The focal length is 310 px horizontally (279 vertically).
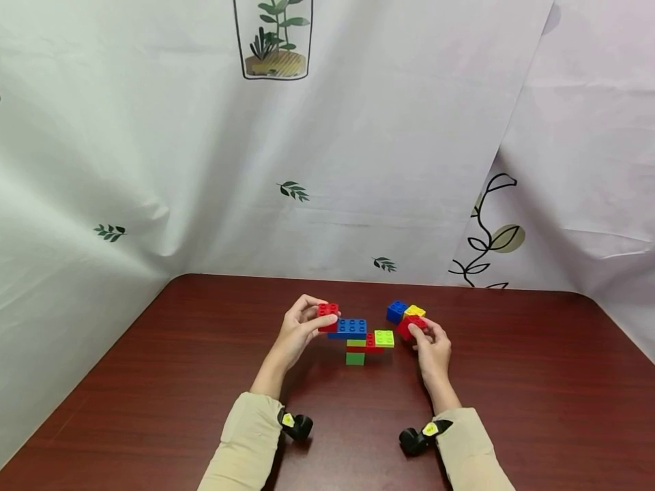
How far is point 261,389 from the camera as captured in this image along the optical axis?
1.411 ft

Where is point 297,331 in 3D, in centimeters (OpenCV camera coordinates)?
(-4.4, 14.0, 46.2)

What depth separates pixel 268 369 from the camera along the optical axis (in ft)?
1.45

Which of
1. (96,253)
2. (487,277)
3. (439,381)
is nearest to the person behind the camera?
(439,381)

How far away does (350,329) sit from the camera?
512 millimetres

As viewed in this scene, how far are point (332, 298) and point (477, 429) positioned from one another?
14.81 inches

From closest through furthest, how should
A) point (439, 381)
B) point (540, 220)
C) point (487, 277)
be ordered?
point (439, 381) < point (540, 220) < point (487, 277)

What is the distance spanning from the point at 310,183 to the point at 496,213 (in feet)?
1.25

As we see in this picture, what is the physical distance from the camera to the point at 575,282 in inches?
25.98

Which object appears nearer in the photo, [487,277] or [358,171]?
[358,171]

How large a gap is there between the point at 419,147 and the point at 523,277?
430 millimetres

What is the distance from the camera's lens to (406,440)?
0.43 m

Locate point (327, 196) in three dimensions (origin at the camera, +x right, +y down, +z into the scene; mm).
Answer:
(0, -107, 620)

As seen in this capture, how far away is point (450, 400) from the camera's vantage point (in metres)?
0.44

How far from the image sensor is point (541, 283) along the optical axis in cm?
69.8

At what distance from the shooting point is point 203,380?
54.2 centimetres

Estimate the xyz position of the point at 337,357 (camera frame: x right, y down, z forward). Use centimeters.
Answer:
(1.8, 22.6, 57.0)

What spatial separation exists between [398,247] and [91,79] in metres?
0.60

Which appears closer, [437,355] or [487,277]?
[437,355]

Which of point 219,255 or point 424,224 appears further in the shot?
point 219,255

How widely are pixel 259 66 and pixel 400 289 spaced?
53.6cm

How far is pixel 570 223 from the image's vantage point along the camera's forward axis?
1.821ft

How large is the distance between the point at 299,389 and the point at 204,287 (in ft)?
1.26
